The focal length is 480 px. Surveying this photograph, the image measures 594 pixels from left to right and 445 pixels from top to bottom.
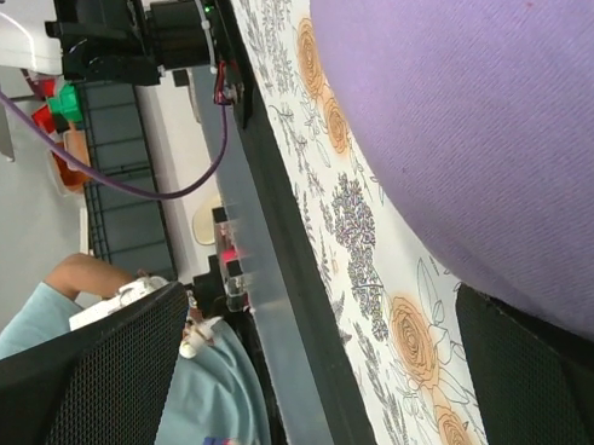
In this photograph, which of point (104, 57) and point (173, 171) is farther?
point (173, 171)

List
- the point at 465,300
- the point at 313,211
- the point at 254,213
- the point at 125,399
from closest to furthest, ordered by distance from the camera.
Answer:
1. the point at 125,399
2. the point at 465,300
3. the point at 313,211
4. the point at 254,213

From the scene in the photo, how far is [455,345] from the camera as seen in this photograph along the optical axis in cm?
16.3

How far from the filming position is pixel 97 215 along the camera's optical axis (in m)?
3.276

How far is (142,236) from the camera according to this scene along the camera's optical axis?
3313 mm

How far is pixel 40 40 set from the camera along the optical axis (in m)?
0.395

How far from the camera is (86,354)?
3.55 inches

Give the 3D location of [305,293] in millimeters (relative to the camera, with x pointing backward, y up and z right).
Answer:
(-380, -57, 7)

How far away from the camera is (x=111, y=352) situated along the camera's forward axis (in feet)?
0.324

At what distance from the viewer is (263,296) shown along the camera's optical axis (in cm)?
64.5

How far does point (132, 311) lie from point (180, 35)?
0.386m

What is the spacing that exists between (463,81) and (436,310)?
0.105m

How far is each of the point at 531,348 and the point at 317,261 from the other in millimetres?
229

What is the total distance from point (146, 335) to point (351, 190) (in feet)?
0.441

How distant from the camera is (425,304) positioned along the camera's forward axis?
179 mm

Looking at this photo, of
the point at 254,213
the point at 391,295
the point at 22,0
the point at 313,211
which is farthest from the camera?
the point at 254,213

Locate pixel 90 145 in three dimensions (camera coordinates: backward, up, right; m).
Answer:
(-3.464, 0.544, -1.465)

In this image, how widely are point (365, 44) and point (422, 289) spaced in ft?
0.319

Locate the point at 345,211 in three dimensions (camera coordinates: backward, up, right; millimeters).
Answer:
(-244, 6, 25)

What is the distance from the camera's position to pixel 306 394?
48.6 centimetres

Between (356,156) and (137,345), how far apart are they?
13.3 cm

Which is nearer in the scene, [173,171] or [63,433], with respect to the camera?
[63,433]

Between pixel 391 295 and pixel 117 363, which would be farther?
pixel 391 295
